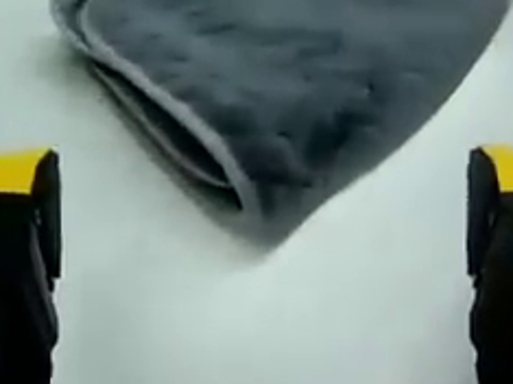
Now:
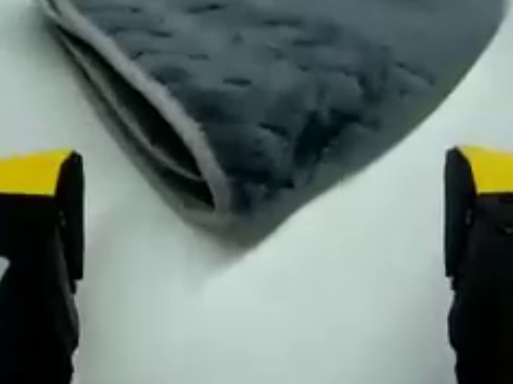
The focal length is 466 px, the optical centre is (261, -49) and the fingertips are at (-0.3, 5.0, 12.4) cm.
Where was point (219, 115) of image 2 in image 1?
[240, 127]
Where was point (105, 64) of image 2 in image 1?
[135, 89]
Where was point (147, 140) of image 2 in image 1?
[178, 155]
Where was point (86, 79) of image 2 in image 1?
[119, 105]
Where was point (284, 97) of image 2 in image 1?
[296, 104]
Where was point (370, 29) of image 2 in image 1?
[374, 34]
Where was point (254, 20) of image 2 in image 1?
[265, 36]
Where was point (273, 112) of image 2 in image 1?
[286, 119]
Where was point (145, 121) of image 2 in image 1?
[174, 137]
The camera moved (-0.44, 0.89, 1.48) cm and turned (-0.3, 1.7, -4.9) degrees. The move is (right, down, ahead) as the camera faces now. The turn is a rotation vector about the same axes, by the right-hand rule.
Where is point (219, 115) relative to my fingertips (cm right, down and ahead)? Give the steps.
Match in image 1: (240, 127)
Lens distortion: small
With the camera's turn undone = (240, 127) rotated by (0.3, -1.7, 4.9) degrees = (211, 122)
Shift in x = 211 - 219 = -8 px, too small to triangulate
Estimated depth ~ 13.7 cm
Right of the camera ~ -1.3 cm
Down from the camera ~ 5.0 cm
From the fingertips = (right, down, depth) - fingertips = (-1.3, 5.0, 13.7) - (-0.3, 5.0, 12.4) = (-1.0, 0.0, 1.3) cm
Between the fingers? maybe
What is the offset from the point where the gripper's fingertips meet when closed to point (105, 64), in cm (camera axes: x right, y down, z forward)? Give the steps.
Match in image 1: (135, 89)
Lens distortion: too large to triangulate
Estimated depth ~ 17.1 cm
Right of the camera ~ -6.1 cm
Down from the camera ~ 4.4 cm
From the fingertips = (right, down, depth) - fingertips = (-6.1, 4.4, 17.1) - (-0.3, 5.0, 12.4) = (-5.8, -0.6, 4.7) cm
Between the fingers? no
